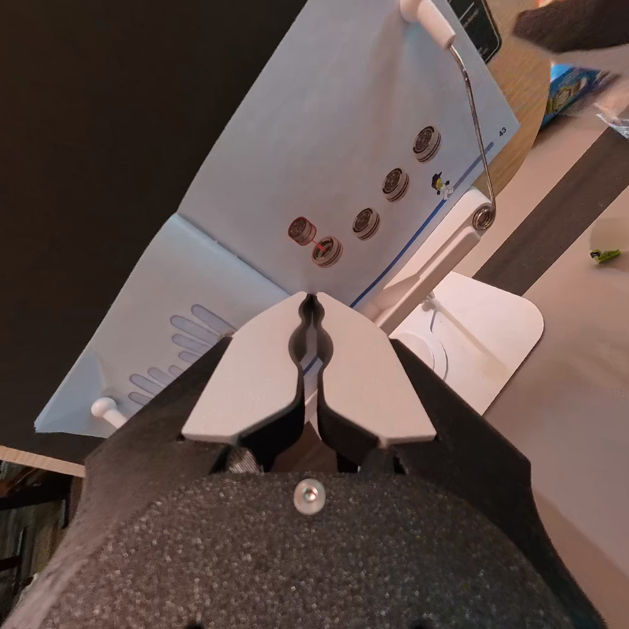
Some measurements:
A string stretched from pixel 615,93 to pixel 42,486 would measure 383.5 cm.
Looking through the camera, pixel 501,203 is about 29.0 cm away.
Between pixel 590,269 and pixel 49,177, the lens is nearest to pixel 49,177.
Looking through the camera, pixel 615,93 is about 24.3 cm away.
Pixel 369,277 is at a depth of 14.0 cm.
Out of pixel 103,323 and pixel 42,486, closest to the camera is pixel 103,323.
